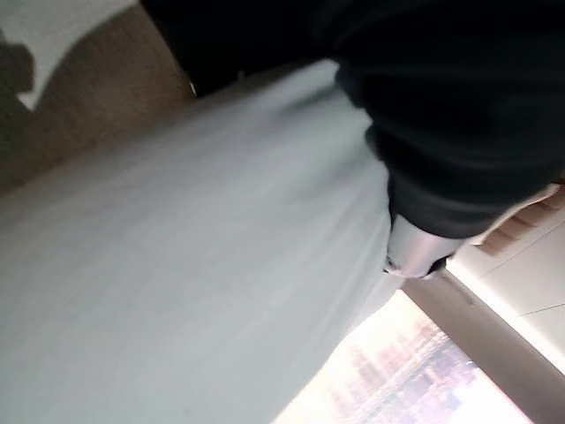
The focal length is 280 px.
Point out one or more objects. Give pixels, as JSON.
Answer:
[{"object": "cloth", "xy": [195, 266]}]

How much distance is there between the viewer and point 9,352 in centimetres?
11.0
